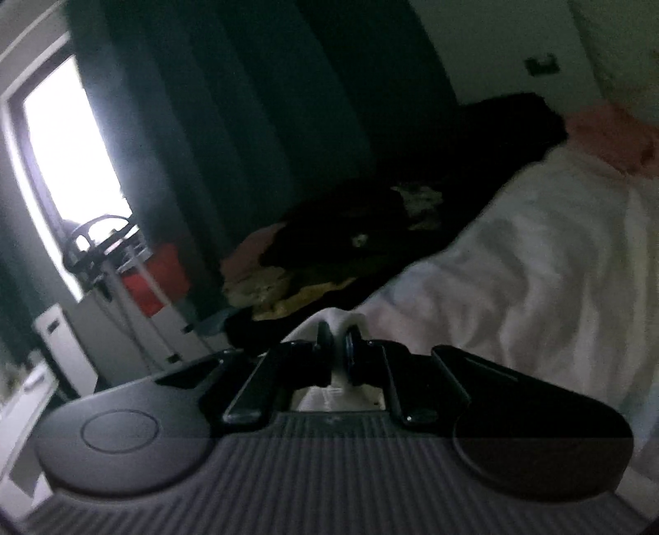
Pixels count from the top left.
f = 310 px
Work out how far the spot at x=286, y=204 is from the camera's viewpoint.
From where the picture was taken, the spot at x=286, y=204 is about 129.2 centimeters away.

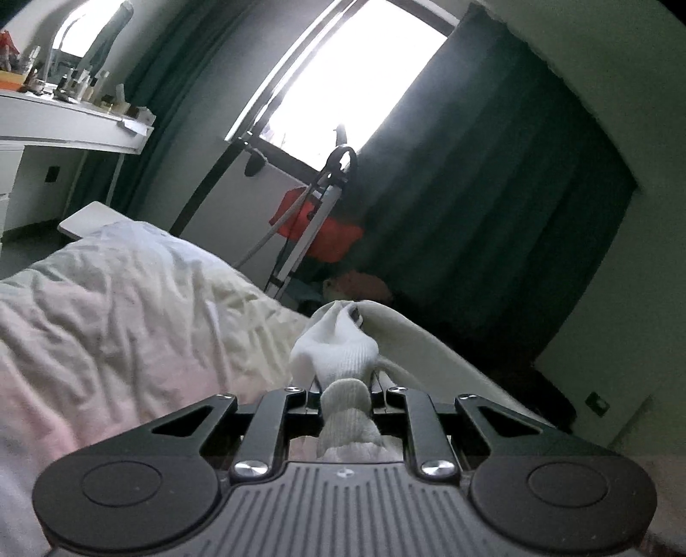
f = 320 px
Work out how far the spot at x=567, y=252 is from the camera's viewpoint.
From where the picture was taken, the spot at x=567, y=252 is about 160.9 centimeters away.

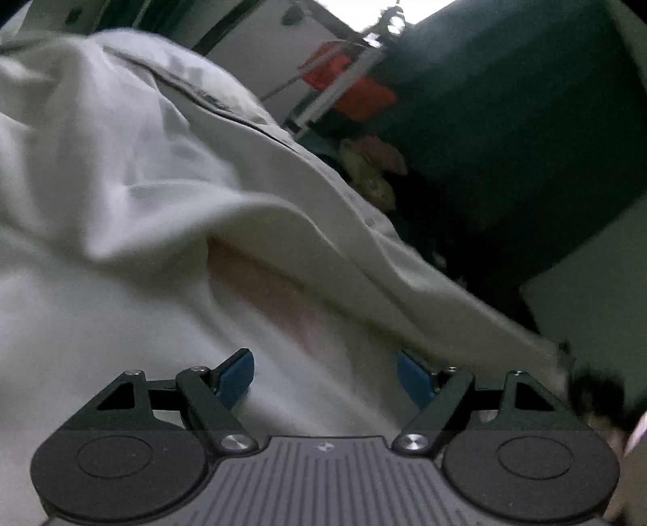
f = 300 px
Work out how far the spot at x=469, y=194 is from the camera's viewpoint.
From where the picture was taken, the spot at x=469, y=194 is about 137.8 centimeters away.

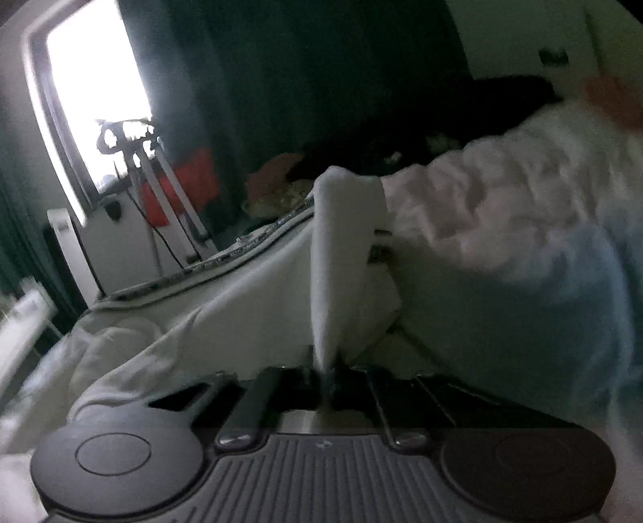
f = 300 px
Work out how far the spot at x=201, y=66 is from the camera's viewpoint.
From where the picture was taken, the spot at x=201, y=66 is about 97.4 centimeters away.

